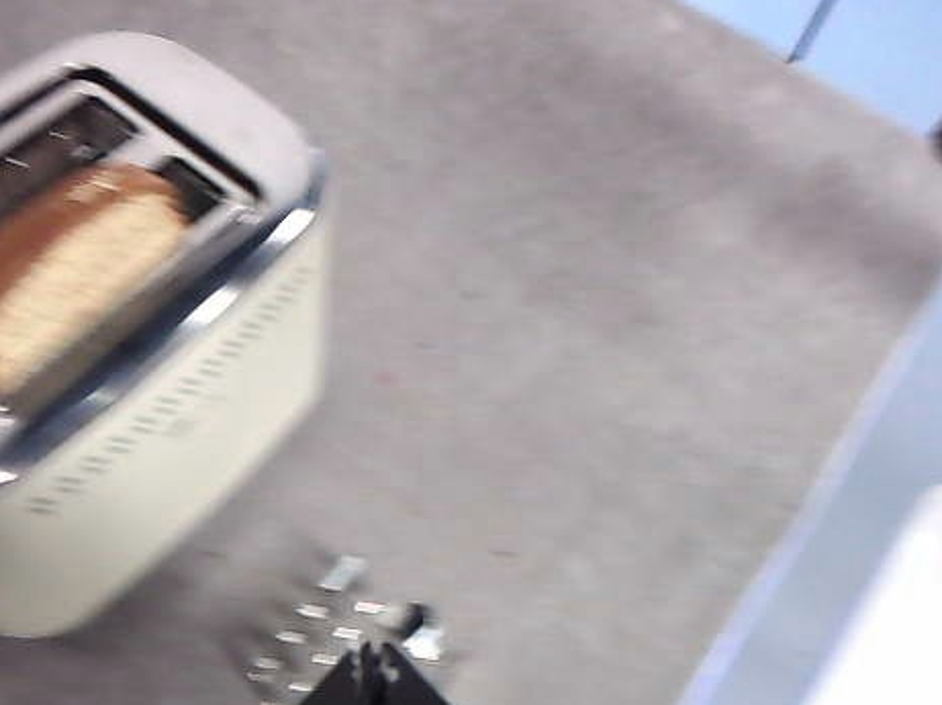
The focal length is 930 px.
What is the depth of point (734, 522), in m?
0.568
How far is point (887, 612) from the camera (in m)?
0.542
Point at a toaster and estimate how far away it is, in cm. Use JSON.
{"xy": [37, 495], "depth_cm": 36.8}
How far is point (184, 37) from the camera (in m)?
0.722
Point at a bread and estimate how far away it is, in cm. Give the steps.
Position in the image: (92, 240)
Edges: (13, 217), (101, 319)
Apparent span = √((101 − 13)² + (319 − 217)²) = 135 px
Physical span ≈ 5.0 cm
Depth = focal length × physical span ÷ apparent span = 930 × 5.0 ÷ 135 = 34.4 cm
